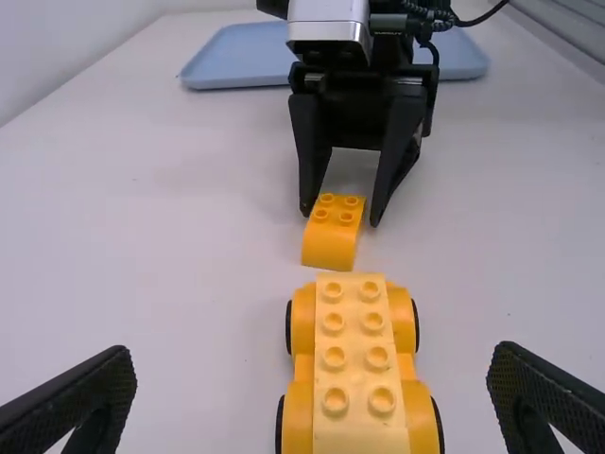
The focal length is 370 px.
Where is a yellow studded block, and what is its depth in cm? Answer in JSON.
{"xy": [331, 236], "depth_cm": 22.1}
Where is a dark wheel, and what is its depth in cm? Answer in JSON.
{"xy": [280, 406], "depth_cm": 14.6}
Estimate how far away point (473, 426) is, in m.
0.157
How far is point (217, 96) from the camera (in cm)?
43.9
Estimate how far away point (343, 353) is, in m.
0.139
